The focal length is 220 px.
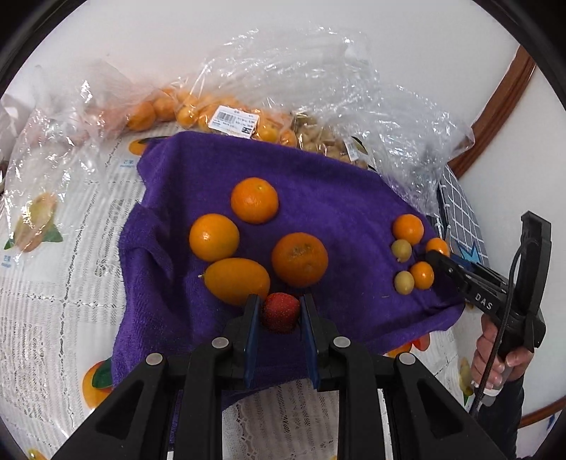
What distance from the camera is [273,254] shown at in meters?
0.16

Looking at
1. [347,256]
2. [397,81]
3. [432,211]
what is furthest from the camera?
[397,81]

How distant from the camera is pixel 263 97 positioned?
25.0 cm

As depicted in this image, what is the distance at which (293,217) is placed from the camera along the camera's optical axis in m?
0.21

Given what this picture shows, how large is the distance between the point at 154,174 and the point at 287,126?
197mm

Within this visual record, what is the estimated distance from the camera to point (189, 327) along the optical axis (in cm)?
12.3

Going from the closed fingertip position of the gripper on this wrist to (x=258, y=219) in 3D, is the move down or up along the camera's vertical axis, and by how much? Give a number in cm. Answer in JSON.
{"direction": "up", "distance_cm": 5.6}

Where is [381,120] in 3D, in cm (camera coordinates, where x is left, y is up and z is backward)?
(-15.6, 19.2, -26.7)

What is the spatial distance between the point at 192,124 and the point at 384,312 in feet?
1.03

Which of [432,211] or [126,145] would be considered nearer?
[126,145]

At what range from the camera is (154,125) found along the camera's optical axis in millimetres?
224

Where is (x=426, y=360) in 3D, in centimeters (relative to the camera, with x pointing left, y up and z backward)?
(-16.4, -12.8, -17.9)

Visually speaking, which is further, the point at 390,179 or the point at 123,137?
the point at 390,179

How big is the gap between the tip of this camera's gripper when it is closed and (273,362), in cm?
4.3

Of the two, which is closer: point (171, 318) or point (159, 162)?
point (171, 318)

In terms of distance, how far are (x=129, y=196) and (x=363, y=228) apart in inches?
9.82

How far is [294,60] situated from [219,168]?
21.0cm

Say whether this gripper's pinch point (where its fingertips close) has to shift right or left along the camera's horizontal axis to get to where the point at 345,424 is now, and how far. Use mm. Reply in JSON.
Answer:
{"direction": "right", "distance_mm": 18}

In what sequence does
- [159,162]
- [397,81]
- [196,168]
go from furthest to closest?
[397,81] → [196,168] → [159,162]

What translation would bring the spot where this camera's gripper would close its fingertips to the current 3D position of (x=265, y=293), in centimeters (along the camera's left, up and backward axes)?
(0.9, 0.4, -0.7)

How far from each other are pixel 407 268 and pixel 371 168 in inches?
5.78

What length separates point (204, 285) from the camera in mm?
143

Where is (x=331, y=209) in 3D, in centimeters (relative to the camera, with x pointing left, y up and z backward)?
(-5.9, 4.1, -24.0)

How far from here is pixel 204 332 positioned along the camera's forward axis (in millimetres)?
126

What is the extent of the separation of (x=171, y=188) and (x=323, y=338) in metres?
0.15

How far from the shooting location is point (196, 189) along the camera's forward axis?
181 mm

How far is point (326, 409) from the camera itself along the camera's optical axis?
0.13 m
